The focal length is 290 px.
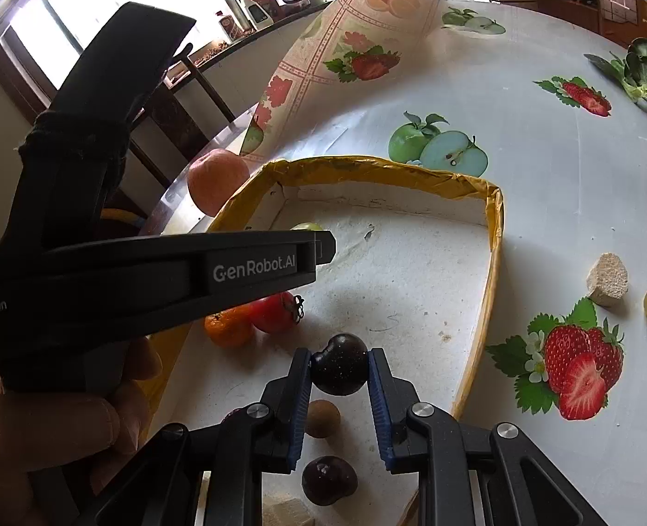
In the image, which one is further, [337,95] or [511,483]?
[337,95]

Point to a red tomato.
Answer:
(276, 313)

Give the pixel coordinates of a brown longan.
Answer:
(323,417)

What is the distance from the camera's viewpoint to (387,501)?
105 mm

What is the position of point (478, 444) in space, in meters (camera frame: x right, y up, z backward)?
(0.042, -0.049, -0.058)

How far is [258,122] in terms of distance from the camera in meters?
0.313

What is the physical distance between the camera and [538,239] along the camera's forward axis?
15.1cm

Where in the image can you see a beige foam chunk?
(608, 280)

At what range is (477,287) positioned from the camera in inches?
5.94

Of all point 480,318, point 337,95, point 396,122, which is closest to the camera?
point 480,318

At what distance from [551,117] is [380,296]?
0.751ft

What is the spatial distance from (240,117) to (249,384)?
23.66 inches

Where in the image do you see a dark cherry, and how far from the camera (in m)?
(339,370), 0.110 m

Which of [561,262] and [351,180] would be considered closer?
[561,262]

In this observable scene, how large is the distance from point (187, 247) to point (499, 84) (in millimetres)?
308

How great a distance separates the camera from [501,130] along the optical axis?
7.52 inches

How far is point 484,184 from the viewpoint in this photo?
5.71 inches

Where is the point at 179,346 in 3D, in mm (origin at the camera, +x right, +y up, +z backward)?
(-110, -61, -190)

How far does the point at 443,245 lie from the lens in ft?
0.573

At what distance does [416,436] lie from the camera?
0.065m

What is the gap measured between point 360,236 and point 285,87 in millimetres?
232
